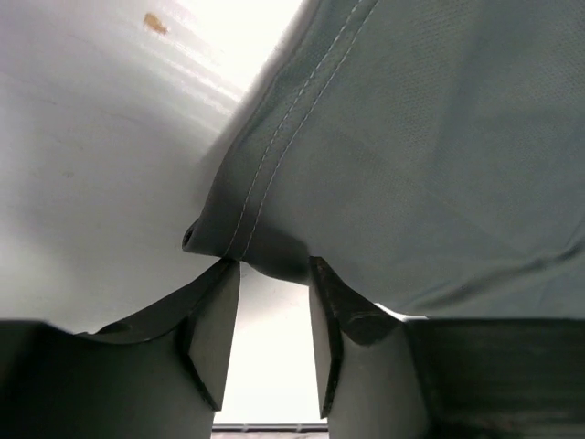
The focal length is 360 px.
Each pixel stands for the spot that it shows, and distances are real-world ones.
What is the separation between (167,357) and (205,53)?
8.6 centimetres

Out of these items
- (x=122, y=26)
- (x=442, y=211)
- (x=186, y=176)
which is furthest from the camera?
(x=442, y=211)

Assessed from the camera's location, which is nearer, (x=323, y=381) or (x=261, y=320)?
(x=323, y=381)

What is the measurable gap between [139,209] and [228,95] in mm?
53

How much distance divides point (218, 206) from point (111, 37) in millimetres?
64

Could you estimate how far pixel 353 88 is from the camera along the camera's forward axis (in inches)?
5.11

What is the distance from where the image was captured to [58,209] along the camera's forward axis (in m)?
0.121

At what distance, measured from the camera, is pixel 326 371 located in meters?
0.086

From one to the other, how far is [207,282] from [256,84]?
65mm

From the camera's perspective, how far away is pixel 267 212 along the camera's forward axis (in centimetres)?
15.0

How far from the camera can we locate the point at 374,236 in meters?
0.176

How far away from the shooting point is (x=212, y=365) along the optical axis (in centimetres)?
10.4

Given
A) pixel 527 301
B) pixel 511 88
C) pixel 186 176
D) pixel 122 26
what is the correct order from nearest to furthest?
1. pixel 122 26
2. pixel 186 176
3. pixel 511 88
4. pixel 527 301

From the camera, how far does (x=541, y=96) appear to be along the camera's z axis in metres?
0.154

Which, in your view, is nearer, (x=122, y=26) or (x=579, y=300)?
(x=122, y=26)

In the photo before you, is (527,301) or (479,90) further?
(527,301)

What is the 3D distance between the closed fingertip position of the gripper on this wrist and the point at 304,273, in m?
0.035

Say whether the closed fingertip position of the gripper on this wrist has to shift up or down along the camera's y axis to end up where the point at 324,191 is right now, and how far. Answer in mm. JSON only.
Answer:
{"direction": "up", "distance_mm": 30}

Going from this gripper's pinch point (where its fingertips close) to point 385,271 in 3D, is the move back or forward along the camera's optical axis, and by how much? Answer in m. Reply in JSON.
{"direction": "forward", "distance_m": 0.043}

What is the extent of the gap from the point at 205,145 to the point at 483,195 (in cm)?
14.2

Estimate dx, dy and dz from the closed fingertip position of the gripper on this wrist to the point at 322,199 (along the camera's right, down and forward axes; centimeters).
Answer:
(2.1, -2.7, 0.6)

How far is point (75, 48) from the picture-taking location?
9.6cm

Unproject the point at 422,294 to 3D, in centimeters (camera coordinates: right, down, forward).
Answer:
(8.1, 4.2, 21.1)

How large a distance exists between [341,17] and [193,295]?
0.095 meters

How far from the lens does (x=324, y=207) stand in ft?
0.521

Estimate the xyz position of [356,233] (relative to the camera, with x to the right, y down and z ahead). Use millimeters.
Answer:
(34, 5, 172)

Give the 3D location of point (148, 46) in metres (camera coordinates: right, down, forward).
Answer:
(-0.039, -0.050, 0.101)
